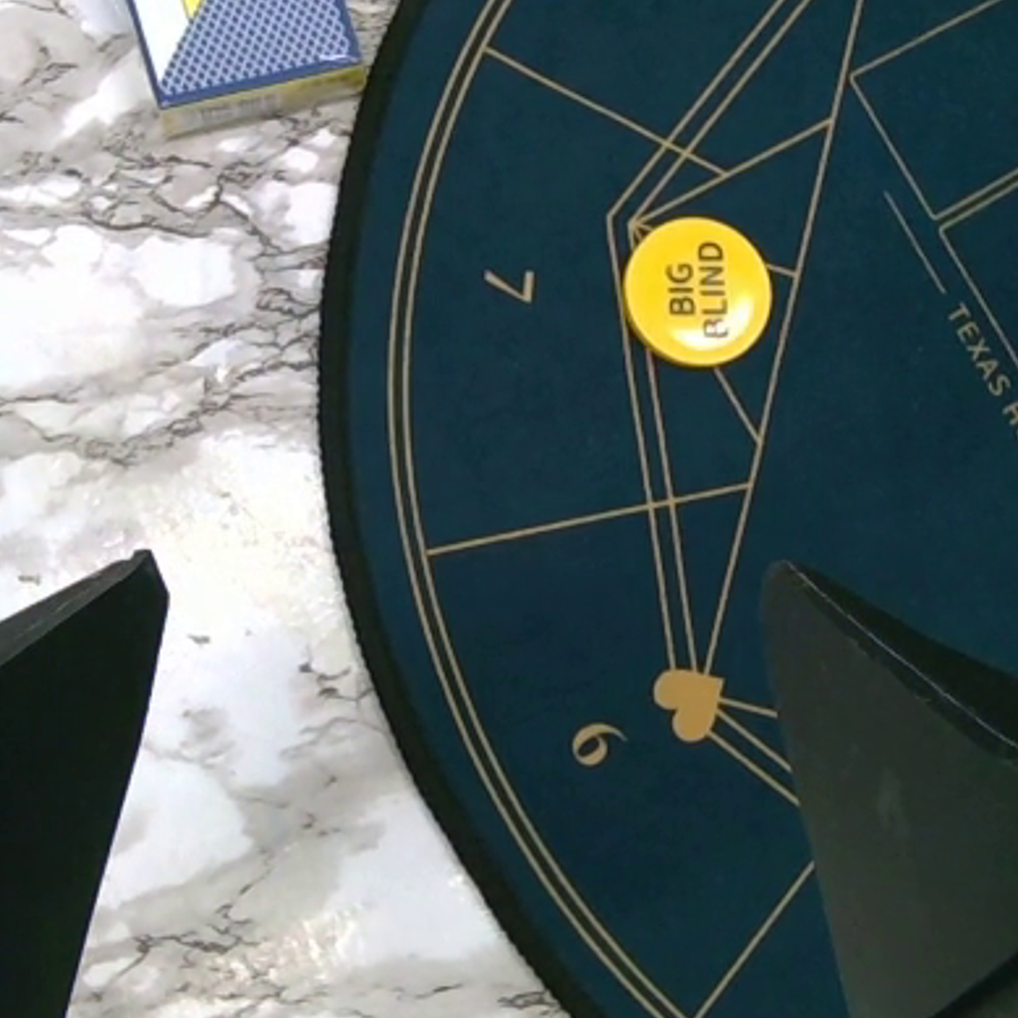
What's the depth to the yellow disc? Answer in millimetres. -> ~340 millimeters
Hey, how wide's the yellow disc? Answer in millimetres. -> ~50 millimeters
